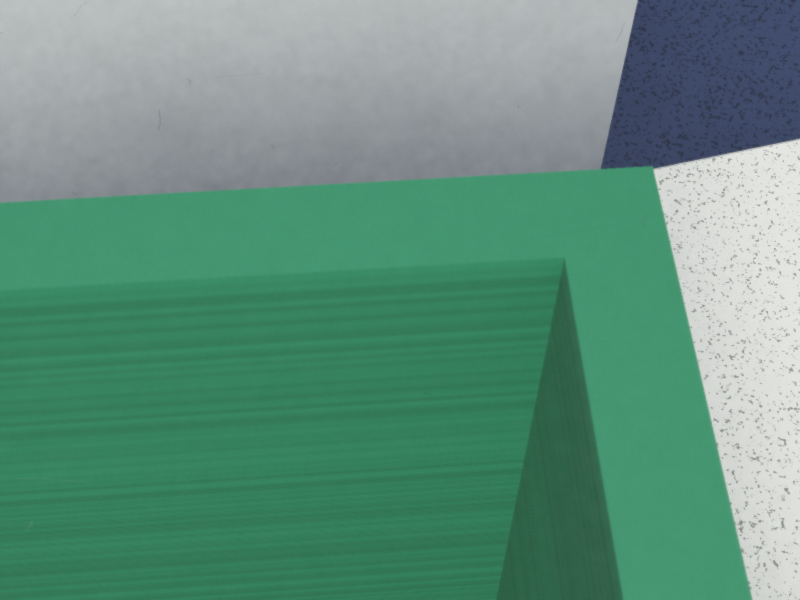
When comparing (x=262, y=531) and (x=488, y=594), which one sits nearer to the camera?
(x=262, y=531)

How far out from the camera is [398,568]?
0.773ft

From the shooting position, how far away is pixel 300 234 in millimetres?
150

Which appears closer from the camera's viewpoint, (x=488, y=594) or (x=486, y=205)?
(x=486, y=205)

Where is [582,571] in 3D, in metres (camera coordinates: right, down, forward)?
(0.022, 0.033, 0.149)

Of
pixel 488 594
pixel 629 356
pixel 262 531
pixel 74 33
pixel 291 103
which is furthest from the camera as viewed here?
pixel 291 103

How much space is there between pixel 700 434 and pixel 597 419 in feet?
0.038

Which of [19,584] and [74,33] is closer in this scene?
[19,584]

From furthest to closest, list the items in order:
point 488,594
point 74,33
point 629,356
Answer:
point 74,33, point 488,594, point 629,356

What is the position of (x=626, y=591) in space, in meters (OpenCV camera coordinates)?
(0.023, 0.030, 0.126)

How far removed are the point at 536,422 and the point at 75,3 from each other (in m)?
0.566

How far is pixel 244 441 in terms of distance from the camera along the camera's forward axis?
18.4cm

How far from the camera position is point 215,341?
159mm

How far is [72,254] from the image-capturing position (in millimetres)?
148

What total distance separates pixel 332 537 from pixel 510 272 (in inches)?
3.45

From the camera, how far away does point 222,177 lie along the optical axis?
2.731 ft

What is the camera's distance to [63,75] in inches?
28.31

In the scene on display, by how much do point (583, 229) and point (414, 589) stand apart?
119 millimetres

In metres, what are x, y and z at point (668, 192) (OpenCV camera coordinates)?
(0.081, -0.033, 0.368)

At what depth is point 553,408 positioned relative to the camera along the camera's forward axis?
0.537ft

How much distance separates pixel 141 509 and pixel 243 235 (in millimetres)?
73

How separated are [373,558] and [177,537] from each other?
3.8cm

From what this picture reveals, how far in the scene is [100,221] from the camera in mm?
151
